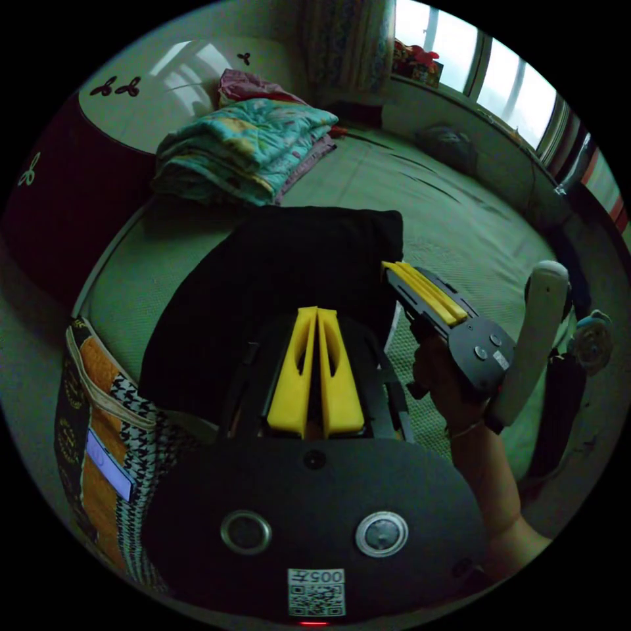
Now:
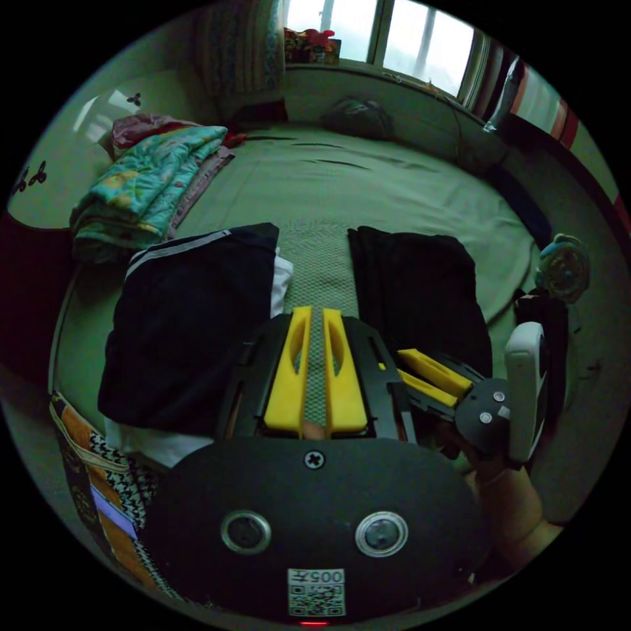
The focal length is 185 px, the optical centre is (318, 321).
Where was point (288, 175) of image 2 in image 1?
[392, 184]
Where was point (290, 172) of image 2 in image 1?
[393, 182]
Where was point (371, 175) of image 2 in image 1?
[459, 208]
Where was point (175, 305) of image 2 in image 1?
[312, 270]
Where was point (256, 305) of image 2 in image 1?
[388, 296]
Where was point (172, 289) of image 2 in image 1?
[312, 253]
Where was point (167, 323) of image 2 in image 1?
[300, 283]
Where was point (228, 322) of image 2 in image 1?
[363, 303]
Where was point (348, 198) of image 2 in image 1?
[444, 224]
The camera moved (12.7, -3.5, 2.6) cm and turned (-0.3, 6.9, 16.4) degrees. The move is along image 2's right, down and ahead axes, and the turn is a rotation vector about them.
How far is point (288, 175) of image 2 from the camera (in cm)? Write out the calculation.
Same point in image 1: (392, 184)
Lens distortion: too large to triangulate
Depth ≈ 42.1 cm
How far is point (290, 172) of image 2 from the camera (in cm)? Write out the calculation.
Same point in image 1: (393, 182)
Lens distortion: too large to triangulate
Depth ≈ 42.9 cm
